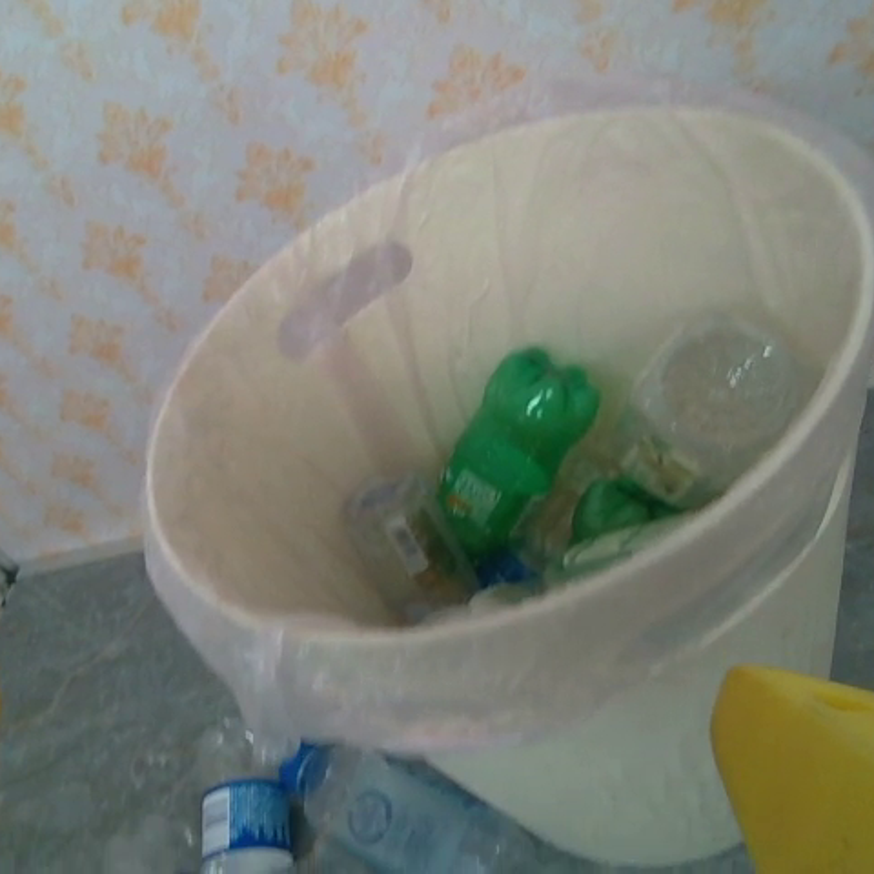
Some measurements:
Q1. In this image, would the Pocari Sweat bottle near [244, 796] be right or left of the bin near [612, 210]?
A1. Left

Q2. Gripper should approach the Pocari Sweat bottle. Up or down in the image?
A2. Down

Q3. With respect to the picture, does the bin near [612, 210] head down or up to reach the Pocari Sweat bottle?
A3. Down

